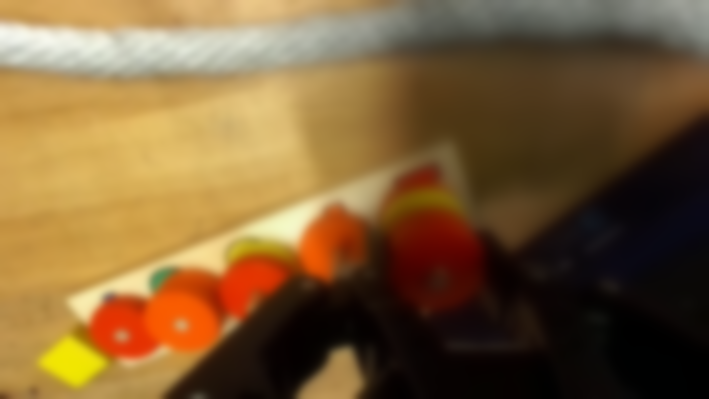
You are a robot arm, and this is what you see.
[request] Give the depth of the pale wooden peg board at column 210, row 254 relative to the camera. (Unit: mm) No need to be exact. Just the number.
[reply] 211
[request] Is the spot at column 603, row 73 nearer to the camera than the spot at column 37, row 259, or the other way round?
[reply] spot at column 603, row 73
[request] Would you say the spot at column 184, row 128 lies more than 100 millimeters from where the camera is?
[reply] yes
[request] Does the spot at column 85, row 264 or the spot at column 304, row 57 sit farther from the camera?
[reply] spot at column 85, row 264
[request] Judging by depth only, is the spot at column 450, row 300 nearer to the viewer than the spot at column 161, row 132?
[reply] yes
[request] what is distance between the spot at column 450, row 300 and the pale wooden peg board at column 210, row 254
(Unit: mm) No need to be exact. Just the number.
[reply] 125
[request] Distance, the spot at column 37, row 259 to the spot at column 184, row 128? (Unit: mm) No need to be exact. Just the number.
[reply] 118
